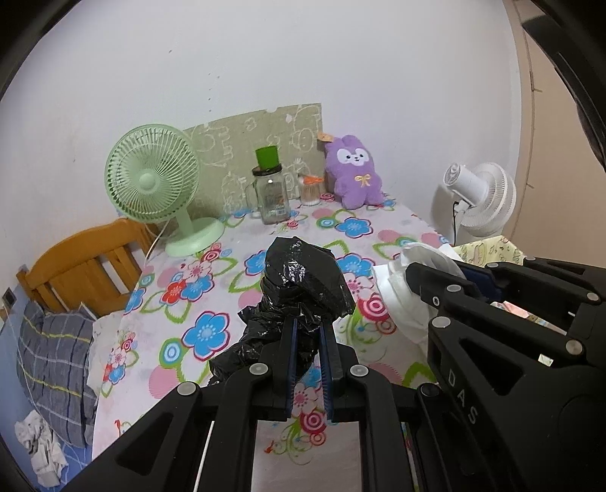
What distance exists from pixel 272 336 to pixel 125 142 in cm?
45.3

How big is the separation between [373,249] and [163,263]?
1.595ft

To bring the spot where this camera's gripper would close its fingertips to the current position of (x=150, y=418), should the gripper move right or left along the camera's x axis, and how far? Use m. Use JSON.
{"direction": "left", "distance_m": 0.049}

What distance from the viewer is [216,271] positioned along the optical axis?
1.460 feet

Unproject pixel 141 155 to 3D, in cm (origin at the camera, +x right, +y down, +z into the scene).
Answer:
(-30.4, -20.2, 31.9)

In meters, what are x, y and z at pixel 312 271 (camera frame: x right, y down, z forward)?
(0.003, 0.004, 0.118)

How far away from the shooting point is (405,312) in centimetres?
14.0

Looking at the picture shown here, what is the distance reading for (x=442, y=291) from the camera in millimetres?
99

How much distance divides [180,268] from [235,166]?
322 millimetres

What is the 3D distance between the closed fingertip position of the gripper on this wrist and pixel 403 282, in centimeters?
6.7

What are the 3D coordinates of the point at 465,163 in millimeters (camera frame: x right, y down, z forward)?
(668, -422, 735)

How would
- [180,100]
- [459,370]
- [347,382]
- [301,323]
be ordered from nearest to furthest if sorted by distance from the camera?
1. [459,370]
2. [347,382]
3. [301,323]
4. [180,100]

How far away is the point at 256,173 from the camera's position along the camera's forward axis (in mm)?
495

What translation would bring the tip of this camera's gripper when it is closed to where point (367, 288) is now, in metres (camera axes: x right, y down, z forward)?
(0.100, 0.003, 0.230)

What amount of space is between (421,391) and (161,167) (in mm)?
476

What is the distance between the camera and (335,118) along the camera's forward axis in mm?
571

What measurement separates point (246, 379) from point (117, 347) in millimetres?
407

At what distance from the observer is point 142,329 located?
1.102 ft

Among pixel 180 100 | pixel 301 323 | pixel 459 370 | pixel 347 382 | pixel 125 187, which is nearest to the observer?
pixel 459 370

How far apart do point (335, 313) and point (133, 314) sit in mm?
442

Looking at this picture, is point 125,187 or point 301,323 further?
point 125,187

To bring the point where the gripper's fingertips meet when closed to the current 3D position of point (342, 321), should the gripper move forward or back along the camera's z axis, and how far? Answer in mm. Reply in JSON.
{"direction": "forward", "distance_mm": 187}

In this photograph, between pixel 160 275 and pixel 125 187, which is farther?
pixel 160 275

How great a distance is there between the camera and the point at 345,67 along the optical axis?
478 mm

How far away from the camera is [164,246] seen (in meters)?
0.566

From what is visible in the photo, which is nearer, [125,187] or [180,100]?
[125,187]

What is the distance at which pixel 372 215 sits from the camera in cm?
54.7
